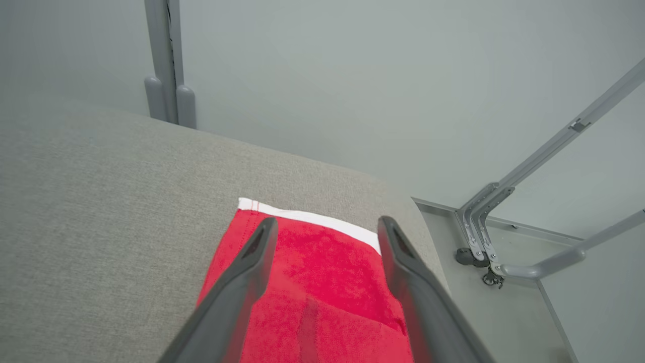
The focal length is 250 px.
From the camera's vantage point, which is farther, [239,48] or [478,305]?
[478,305]

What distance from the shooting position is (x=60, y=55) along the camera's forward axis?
1.711 feet

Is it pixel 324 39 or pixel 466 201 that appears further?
pixel 466 201

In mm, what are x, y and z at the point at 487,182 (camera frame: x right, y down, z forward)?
(552, -63, 822)

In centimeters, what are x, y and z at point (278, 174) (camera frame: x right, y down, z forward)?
(-5.9, -3.7, 33.7)

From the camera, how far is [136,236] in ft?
0.714

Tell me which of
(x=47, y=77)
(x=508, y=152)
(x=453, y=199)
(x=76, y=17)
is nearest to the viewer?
(x=76, y=17)

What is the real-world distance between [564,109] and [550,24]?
24.4 cm

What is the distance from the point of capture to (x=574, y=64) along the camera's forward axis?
1.731 feet

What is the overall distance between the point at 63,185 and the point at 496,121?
2.773ft

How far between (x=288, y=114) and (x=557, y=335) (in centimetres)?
112.2

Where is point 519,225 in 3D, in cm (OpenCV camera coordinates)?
(81.7, 9.7, 100.5)

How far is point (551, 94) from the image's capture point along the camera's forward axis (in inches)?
22.95

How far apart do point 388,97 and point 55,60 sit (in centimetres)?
77.6

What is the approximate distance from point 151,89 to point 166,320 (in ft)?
1.989

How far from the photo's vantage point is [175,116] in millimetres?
641

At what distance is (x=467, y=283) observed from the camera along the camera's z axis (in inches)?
32.23

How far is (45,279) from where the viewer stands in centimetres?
17.4

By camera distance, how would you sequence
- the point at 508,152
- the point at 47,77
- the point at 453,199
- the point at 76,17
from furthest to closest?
the point at 453,199
the point at 508,152
the point at 47,77
the point at 76,17

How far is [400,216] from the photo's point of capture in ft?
1.221

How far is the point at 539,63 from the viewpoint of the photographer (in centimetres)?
53.0

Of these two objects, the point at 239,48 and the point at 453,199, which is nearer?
the point at 239,48

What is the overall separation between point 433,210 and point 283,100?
2.256 ft
